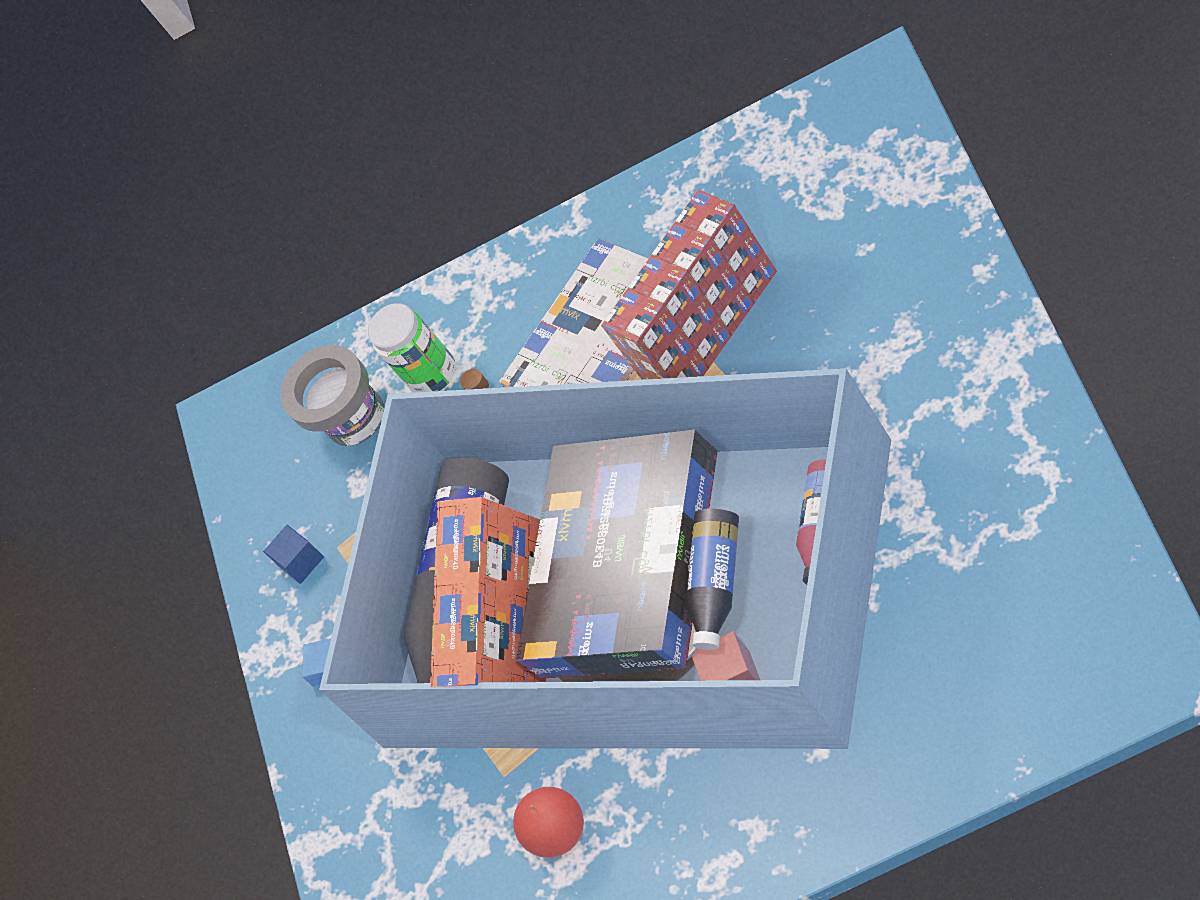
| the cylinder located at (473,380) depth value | 3.76 metres |
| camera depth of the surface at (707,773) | 3.36 metres |
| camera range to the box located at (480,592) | 3.36 metres |
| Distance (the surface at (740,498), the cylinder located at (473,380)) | 0.43 metres |
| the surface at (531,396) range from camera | 3.53 metres |
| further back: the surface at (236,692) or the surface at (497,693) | the surface at (236,692) |
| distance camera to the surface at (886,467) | 3.47 metres |
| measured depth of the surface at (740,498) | 3.53 metres |
